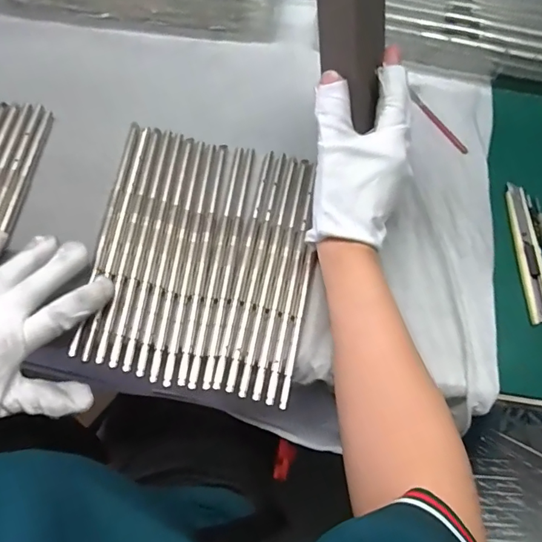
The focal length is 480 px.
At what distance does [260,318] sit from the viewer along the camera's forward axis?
0.366m

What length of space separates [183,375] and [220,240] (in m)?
0.113

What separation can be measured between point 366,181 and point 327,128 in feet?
0.147

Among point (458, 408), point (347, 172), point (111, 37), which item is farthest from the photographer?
point (111, 37)

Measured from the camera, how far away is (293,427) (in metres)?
0.437

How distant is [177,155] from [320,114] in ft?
0.503

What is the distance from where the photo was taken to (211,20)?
0.488 m

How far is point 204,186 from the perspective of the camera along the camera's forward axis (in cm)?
41.5

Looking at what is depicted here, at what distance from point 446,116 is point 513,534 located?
0.462 meters

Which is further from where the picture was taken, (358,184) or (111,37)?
(111,37)

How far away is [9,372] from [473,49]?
0.481 m

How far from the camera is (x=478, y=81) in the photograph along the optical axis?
472 mm

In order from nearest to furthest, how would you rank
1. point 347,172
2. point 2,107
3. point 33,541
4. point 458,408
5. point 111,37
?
point 33,541 < point 347,172 < point 458,408 < point 2,107 < point 111,37

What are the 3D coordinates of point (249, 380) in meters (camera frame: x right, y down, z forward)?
(-0.015, 0.079, 0.344)

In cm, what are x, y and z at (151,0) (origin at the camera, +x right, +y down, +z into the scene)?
(-11.2, -25.3, 47.2)

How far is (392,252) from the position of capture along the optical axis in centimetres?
39.0

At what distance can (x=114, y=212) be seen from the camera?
0.401 meters

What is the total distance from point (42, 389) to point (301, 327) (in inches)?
7.25

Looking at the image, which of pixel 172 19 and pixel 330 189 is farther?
pixel 172 19

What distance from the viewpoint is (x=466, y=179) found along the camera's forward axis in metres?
0.423

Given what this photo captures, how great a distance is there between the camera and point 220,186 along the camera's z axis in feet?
1.372

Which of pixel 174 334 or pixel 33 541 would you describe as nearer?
pixel 33 541

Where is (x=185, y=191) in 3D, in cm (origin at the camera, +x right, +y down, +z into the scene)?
(-7.1, -6.6, 41.2)
